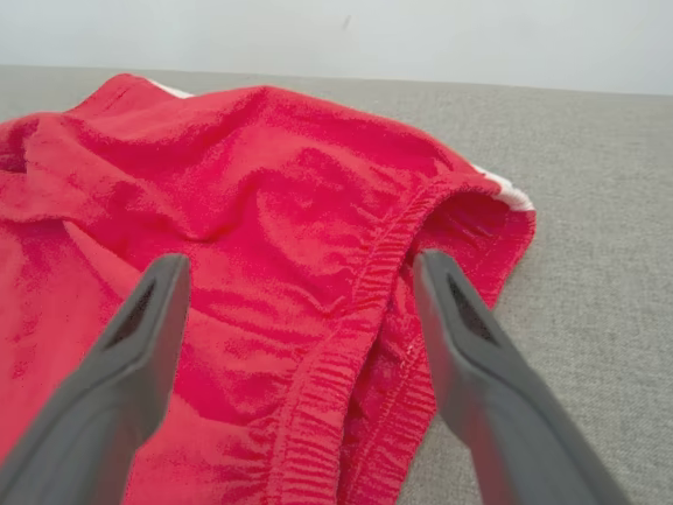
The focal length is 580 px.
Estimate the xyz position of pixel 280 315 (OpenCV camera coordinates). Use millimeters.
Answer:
(-21, 24, 215)

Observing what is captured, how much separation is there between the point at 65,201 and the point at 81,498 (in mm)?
212

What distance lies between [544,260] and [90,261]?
195 millimetres

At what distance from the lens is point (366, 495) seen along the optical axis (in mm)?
174

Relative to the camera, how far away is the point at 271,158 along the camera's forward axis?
26.6cm

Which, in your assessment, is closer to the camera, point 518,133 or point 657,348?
point 657,348

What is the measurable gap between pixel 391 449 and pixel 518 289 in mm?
97

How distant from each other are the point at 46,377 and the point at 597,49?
546mm

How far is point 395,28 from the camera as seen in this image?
581 mm

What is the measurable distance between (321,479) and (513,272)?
140mm

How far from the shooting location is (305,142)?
27.0 centimetres

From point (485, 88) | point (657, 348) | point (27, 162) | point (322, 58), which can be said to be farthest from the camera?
point (322, 58)

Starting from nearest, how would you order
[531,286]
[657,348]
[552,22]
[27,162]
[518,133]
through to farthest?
[657,348] → [531,286] → [27,162] → [518,133] → [552,22]

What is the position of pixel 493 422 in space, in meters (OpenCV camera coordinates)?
(0.021, 0.023, 0.078)

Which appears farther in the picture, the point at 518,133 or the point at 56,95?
the point at 56,95

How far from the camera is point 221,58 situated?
0.648m

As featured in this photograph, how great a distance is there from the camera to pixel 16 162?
0.304m

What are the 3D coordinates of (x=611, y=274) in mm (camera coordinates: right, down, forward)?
(119, 9, 248)

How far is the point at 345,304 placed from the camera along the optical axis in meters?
0.217

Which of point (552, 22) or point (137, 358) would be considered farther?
point (552, 22)

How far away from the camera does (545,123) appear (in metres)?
0.367

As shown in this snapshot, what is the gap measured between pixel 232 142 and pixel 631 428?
0.699 ft

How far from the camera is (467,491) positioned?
0.179 metres
